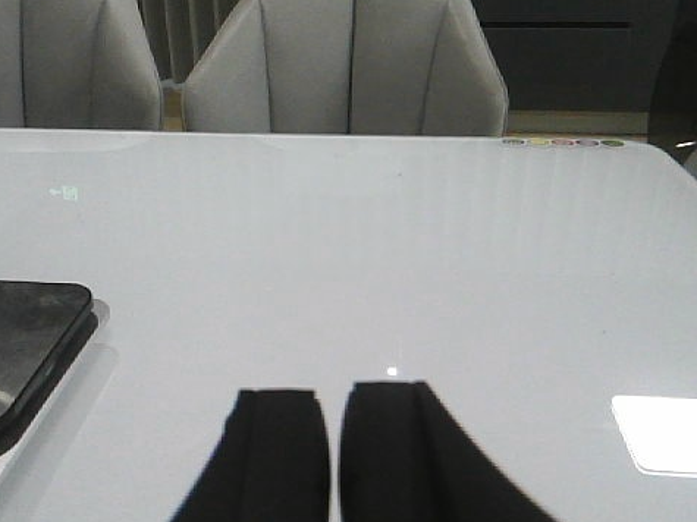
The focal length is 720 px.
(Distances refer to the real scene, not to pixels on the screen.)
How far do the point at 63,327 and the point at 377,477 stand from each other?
354 mm

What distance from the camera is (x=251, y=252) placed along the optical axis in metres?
0.593

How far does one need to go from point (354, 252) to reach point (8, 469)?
0.323 metres

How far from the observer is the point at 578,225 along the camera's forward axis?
2.165 feet

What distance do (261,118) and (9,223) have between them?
573 millimetres

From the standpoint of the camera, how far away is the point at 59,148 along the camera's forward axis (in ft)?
2.686

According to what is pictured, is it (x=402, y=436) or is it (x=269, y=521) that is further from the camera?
(x=402, y=436)

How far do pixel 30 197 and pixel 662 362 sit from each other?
56.8 centimetres

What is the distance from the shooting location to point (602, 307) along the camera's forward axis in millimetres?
531

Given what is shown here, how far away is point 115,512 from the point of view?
345 millimetres

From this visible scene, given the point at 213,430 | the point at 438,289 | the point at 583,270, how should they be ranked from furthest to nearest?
the point at 583,270 > the point at 438,289 > the point at 213,430

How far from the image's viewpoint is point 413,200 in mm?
703

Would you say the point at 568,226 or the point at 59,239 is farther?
the point at 568,226

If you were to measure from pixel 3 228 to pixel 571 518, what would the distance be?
0.514 m

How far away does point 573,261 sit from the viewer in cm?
59.4

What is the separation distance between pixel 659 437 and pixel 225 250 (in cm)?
34.8

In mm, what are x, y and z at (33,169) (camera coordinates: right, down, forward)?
(-337, -98, 759)

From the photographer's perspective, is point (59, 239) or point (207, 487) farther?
point (59, 239)

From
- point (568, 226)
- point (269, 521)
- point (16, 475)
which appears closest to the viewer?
point (269, 521)

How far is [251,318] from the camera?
0.503 meters

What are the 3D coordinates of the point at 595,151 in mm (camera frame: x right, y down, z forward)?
(282, -126, 844)

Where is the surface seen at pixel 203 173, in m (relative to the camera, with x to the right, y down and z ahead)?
(-0.154, -0.093, 0.758)

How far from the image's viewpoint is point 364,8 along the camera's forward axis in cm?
114.2
